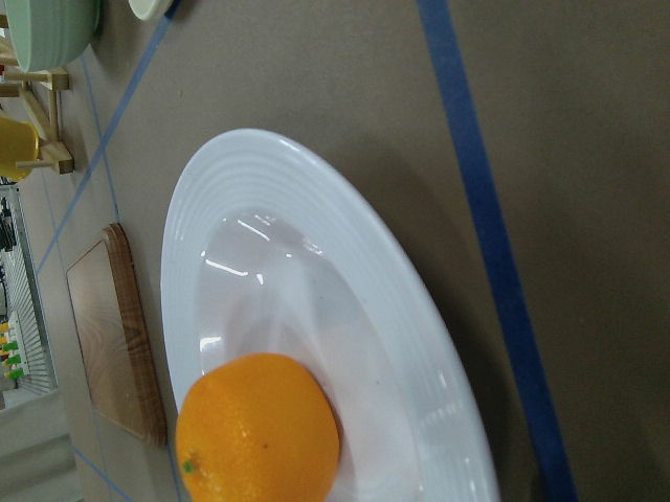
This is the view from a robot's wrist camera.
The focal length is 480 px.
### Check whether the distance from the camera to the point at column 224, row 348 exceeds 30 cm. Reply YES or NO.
NO

